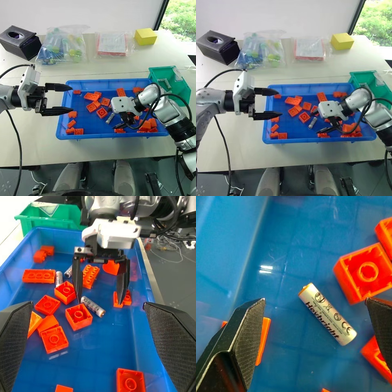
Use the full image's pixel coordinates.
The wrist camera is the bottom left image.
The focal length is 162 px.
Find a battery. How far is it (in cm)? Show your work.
Position in the image: (93, 306)
Edges: (81, 297), (103, 314)
Size in pixels = √((103 − 81)² + (314 − 297)²) = 28 px
True size ≈ 4.6 cm
Distance from the camera = focal length × true size / size in pixels = 162 × 4.6 / 28 = 26.6 cm
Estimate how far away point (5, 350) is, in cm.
6.5
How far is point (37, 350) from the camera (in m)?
0.214
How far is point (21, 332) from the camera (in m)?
0.081
